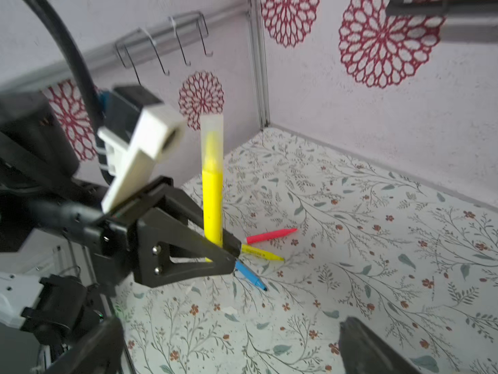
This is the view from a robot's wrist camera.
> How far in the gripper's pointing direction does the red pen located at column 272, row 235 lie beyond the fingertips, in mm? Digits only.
370
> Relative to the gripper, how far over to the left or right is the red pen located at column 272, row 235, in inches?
3.8 to the right
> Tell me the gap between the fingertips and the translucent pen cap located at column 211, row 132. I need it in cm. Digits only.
10.7
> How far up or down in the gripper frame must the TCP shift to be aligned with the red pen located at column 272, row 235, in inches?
8.5 down
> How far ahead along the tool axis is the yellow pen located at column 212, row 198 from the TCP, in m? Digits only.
0.086
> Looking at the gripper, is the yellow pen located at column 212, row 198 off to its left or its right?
left
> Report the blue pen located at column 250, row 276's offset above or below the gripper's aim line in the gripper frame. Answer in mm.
252 down
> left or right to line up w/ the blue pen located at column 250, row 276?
right
